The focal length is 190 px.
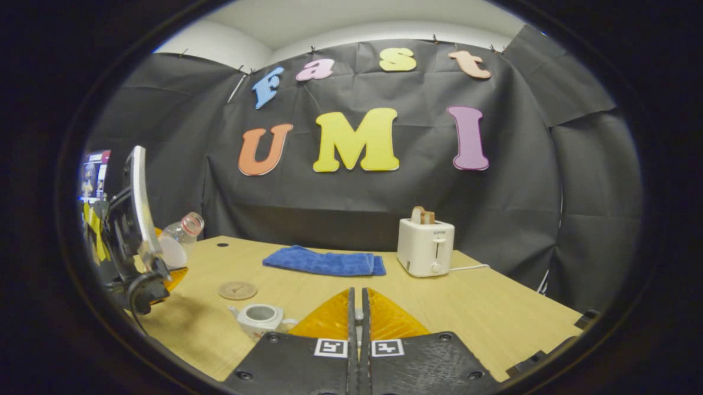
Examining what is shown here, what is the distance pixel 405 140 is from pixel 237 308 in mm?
816

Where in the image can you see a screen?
(92,178)

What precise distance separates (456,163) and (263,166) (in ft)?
2.874

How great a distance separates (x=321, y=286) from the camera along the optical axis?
0.416 meters

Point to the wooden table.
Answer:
[488,319]

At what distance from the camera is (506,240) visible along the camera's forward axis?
0.564 m

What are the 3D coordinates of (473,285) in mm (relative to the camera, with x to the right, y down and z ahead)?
(315, 257, 365)

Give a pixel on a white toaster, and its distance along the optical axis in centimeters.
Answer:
(425, 248), 45.9 centimeters

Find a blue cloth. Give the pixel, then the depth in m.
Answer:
(323, 263), 0.546 m

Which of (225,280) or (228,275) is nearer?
(225,280)

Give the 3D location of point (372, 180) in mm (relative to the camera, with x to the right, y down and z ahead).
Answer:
(85, -76, 744)

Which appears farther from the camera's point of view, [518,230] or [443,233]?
[518,230]

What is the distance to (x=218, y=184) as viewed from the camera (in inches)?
35.77

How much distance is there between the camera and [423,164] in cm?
68.5

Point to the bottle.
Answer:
[179,236]

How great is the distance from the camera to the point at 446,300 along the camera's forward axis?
31.6 cm

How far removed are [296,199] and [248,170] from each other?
0.364m

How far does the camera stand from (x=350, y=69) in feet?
2.811

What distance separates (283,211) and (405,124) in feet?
2.234

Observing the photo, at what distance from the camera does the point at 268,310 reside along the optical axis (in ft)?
0.667

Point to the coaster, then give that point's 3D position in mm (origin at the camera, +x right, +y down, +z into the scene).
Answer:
[237, 290], at (-259, 231, 317)

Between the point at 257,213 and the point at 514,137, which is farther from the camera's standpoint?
the point at 257,213

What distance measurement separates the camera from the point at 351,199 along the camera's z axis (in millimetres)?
753
